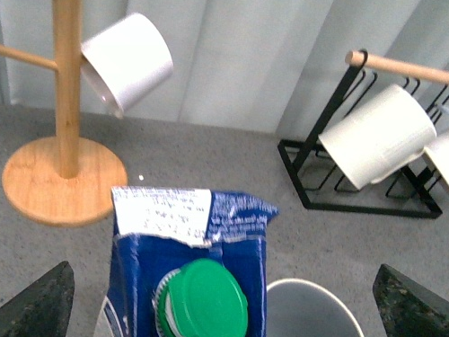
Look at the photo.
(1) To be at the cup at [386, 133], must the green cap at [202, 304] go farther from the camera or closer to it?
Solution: Farther.
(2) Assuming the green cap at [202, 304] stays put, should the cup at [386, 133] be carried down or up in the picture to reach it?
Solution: Down.
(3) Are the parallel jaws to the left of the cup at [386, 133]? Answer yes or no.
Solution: Yes.
